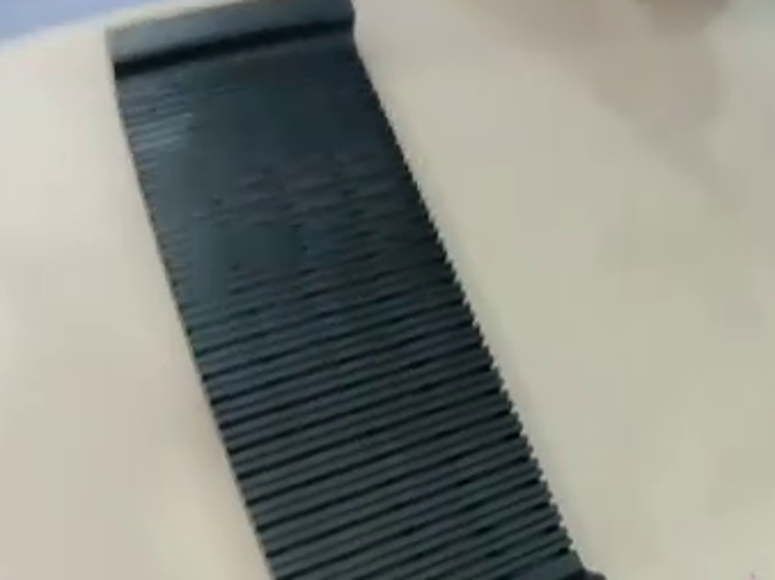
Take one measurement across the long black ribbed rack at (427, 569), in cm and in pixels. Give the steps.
Actual span ≈ 17.4 cm
Edge pixels: (210, 399), (459, 289)
Span in the image = √((459 − 210)² + (399 − 289)²) = 272 px
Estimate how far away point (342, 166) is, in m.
0.537
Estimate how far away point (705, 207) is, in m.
0.657
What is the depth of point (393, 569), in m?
0.473
